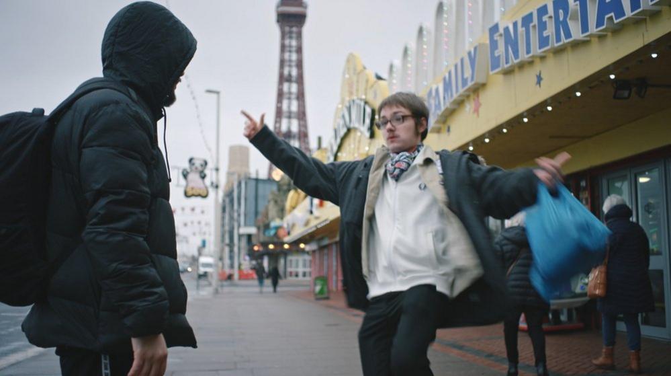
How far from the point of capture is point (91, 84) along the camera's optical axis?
2406mm

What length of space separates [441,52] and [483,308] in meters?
10.8

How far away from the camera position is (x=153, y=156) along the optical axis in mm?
2422

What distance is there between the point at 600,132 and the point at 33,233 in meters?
9.86

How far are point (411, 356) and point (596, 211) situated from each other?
9348 mm

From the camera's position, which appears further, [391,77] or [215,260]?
[215,260]

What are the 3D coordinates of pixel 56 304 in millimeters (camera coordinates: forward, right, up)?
(2277, -952, -397)

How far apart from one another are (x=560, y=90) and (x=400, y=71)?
880cm

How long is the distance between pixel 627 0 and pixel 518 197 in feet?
14.6

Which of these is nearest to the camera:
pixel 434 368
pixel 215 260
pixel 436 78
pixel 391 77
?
pixel 434 368

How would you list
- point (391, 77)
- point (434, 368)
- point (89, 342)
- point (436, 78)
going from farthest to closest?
point (391, 77) > point (436, 78) > point (434, 368) > point (89, 342)

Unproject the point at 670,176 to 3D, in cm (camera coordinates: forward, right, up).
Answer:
(934, 469, 16)

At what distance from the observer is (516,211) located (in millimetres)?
3020

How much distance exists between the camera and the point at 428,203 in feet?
10.3

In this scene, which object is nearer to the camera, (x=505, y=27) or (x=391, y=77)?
(x=505, y=27)

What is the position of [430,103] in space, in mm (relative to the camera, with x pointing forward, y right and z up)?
(12828, 1821, 1627)

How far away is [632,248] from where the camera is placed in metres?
6.84

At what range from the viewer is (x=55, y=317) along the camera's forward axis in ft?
7.49

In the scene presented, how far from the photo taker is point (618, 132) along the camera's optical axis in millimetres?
10211

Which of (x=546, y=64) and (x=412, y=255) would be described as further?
(x=546, y=64)

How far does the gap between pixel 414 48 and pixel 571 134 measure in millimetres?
5539

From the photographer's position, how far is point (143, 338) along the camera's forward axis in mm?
2172

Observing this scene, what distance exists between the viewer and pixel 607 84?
24.6 ft
